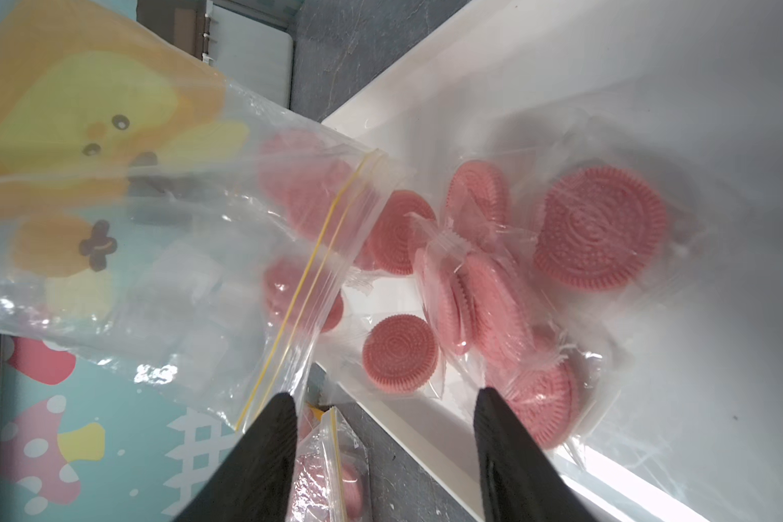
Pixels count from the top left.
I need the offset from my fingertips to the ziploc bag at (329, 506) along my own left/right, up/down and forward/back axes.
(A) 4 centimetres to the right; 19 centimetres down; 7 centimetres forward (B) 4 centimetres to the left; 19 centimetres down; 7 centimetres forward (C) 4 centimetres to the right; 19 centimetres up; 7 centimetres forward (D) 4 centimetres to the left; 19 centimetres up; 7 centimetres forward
B
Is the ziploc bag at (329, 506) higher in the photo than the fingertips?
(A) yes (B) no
B
